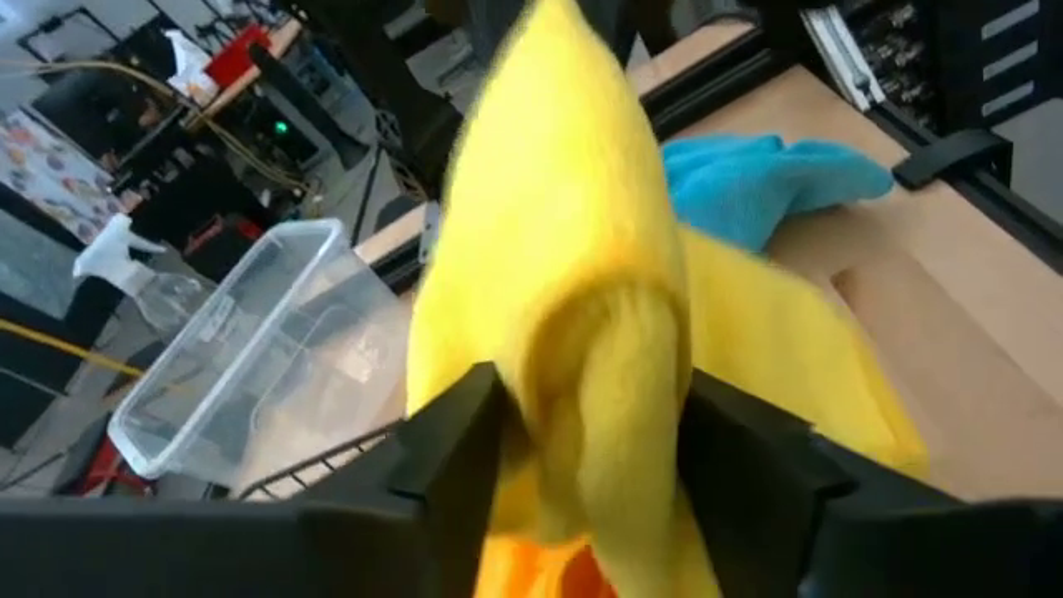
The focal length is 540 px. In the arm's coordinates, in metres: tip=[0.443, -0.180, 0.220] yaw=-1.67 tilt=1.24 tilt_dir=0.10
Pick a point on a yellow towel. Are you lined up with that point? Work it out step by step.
Yellow towel: at (582, 356)
Spot straight below the gripper: (585, 398)
Gap right in the image ≈ 0.009 m
Gap up in the image ≈ -0.010 m (measured in the arm's xy plane; from this camera angle, the point appears above the landing spot)
Image right, in the arm's axes = (cos(yaw), sin(yaw)) = (cos(-1.67), sin(-1.67)) = (-0.099, -0.995)
Image up, in the arm's axes = (-sin(yaw), cos(yaw)) = (0.995, -0.099)
Move = gap right × image right + gap up × image up = 0.009 × (-0.099, -0.995) + (-0.010) × (0.995, -0.099) = (-0.011, -0.008) m
Goal = tip + move = (0.443, -0.180) + (-0.011, -0.008) = (0.432, -0.188) m
Distance to move = √((-0.011)² + (-0.008)²) = 0.014 m
Lined up (within 0.02 m)? 0.014 < 0.02, so yes
